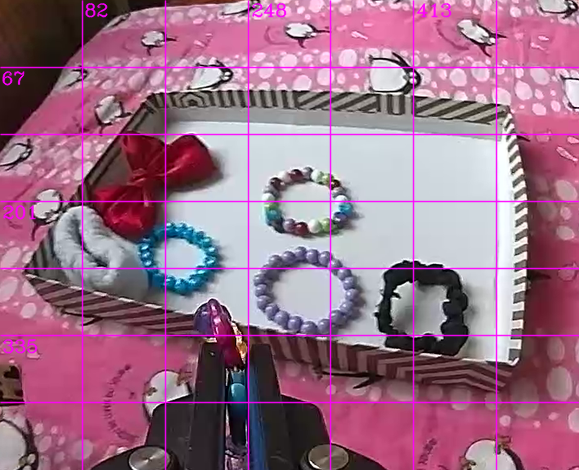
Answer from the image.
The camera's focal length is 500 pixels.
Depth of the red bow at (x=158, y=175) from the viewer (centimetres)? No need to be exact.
40

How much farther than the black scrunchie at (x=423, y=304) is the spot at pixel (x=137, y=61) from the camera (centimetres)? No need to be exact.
24

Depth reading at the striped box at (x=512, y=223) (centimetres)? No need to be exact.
31

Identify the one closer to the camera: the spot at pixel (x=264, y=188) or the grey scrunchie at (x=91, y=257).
grey scrunchie at (x=91, y=257)

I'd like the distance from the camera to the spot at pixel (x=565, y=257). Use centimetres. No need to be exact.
31

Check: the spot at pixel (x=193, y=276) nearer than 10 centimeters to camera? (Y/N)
N

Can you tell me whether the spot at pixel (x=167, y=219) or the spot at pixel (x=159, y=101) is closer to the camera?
spot at pixel (x=167, y=219)

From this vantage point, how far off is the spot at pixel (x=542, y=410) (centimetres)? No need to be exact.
25

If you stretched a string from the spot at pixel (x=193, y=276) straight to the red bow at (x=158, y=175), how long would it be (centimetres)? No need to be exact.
11

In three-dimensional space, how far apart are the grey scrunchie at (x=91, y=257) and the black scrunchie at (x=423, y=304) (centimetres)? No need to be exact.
22

